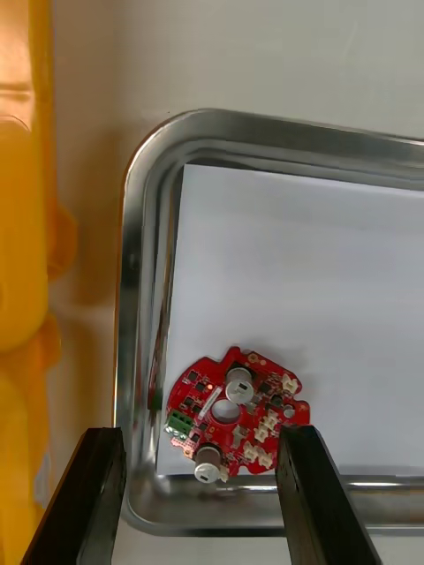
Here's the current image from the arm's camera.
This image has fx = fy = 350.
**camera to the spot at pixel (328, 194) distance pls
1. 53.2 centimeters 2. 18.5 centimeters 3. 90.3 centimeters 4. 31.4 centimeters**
2. 18.5 centimeters

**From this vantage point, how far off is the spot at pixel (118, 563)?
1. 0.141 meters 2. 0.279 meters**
2. 0.279 meters

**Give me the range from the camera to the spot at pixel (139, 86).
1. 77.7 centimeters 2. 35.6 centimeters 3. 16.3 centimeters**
3. 16.3 centimeters

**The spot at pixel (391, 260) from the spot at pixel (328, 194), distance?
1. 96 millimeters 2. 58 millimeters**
2. 58 millimeters

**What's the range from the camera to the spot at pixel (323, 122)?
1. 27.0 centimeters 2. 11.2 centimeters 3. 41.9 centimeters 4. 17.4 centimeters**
4. 17.4 centimeters

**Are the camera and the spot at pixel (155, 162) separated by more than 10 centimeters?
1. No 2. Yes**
2. Yes

